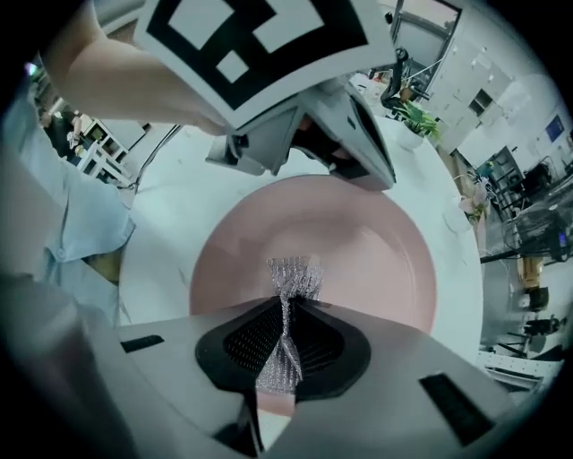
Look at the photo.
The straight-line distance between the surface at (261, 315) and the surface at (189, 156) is 27.3 cm.
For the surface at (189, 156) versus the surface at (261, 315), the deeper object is the surface at (189, 156).
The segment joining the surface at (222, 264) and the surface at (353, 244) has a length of 14.7 cm.
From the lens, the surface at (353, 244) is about 14.5 cm away.
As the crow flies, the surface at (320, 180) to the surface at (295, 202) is 3.8 cm.
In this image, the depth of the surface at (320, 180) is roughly 14.5 cm.
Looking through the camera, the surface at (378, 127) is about 9.1 cm away.
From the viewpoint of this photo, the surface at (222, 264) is 13.3 cm away.
